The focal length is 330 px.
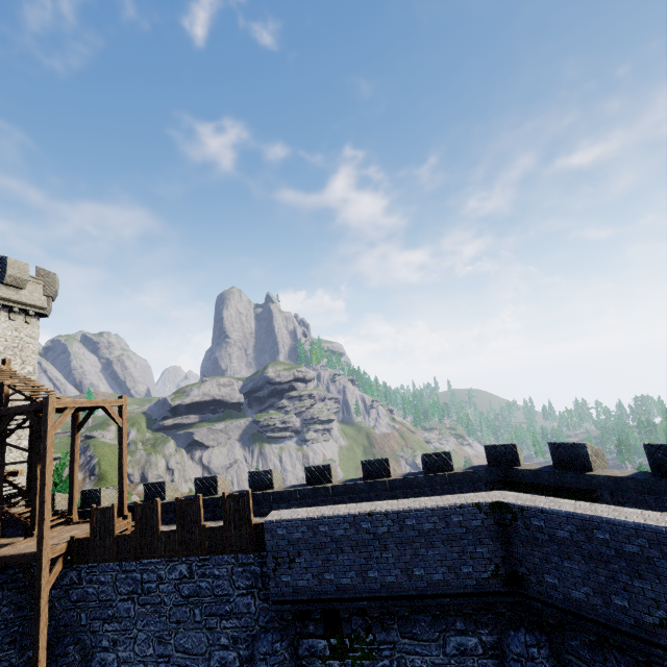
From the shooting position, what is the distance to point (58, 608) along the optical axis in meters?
13.6

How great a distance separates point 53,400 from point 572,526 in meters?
19.2

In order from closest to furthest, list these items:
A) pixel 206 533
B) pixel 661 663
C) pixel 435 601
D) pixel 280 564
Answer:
pixel 661 663, pixel 435 601, pixel 280 564, pixel 206 533

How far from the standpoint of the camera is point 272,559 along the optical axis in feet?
39.0

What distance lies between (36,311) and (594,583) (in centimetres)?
3272

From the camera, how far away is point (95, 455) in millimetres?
70125

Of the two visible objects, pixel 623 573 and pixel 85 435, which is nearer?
pixel 623 573

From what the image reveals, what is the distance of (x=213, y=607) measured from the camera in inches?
490

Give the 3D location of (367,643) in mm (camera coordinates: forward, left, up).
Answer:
(11266, -1144, -10474)

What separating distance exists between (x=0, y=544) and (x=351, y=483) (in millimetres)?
18634

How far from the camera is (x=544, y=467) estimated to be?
45.2 feet

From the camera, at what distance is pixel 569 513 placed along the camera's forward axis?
9156 millimetres

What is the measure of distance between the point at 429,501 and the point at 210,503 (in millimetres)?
11143

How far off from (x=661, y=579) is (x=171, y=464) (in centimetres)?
8811

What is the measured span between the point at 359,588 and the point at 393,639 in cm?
203

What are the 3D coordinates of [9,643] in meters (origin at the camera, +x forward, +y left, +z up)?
(13.30, 12.91, -12.37)

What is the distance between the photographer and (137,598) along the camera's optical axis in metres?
13.0

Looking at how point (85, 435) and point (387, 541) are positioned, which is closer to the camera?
point (387, 541)

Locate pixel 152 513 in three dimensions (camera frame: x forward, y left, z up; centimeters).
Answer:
(1348, 731, -726)

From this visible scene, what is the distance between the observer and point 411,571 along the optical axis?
11.0m

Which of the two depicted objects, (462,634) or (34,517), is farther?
(34,517)

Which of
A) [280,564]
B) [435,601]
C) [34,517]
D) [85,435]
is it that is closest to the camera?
[435,601]

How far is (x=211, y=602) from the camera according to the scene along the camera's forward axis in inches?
492
